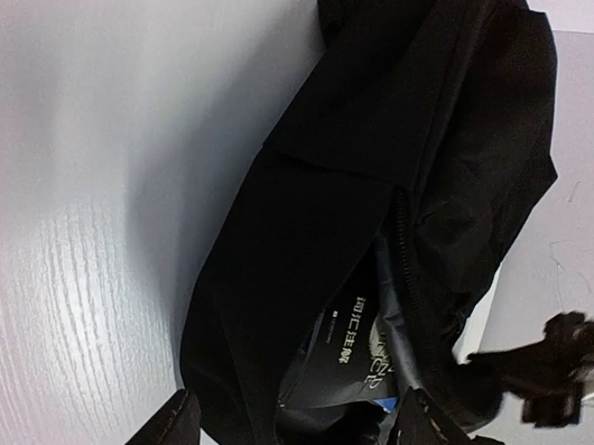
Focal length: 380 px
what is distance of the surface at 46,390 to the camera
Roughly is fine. Depth: 157 mm.
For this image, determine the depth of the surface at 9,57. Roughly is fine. Maybe 117 mm.
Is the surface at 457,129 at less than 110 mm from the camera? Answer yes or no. no
